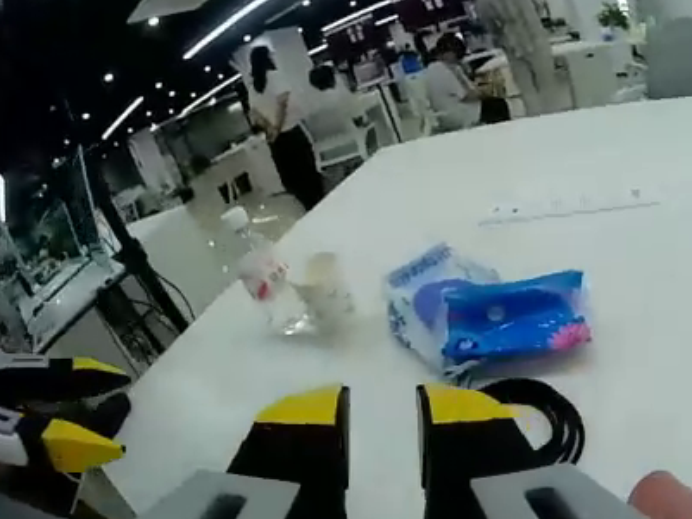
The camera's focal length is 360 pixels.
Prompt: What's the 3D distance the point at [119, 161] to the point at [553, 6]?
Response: 7.15 meters

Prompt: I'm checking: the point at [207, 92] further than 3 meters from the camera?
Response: Yes

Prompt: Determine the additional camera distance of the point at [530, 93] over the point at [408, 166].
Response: 1.41 meters

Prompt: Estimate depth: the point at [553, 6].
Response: 3.80 meters

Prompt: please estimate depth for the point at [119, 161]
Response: 4.89 meters

